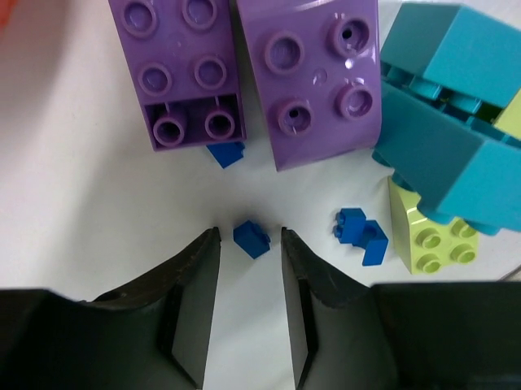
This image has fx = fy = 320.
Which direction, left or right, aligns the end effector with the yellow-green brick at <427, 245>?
Right.
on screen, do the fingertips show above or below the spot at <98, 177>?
Below.
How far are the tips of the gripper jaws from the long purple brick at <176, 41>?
8.8 centimetres.
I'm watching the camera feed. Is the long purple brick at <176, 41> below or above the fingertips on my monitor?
Above.
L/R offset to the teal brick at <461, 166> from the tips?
5.0 centimetres to the right.
